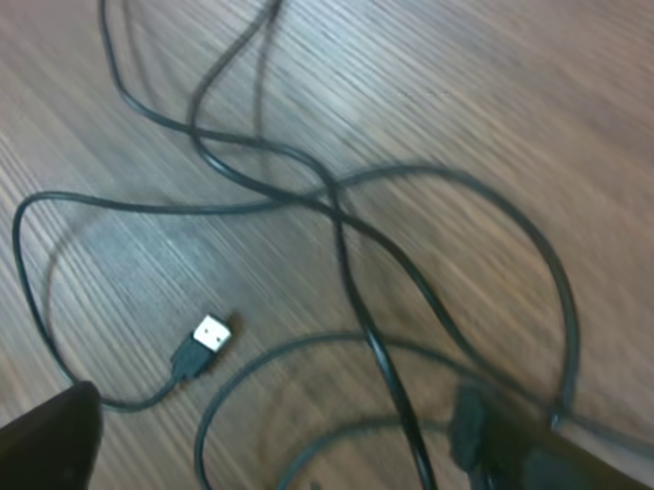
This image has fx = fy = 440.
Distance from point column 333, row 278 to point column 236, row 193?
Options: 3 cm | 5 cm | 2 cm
5 cm
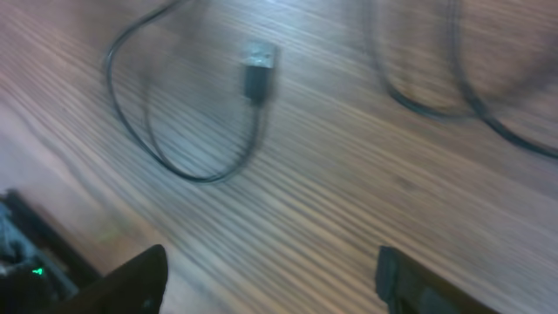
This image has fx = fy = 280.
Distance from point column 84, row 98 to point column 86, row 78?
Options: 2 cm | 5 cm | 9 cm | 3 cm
2 cm
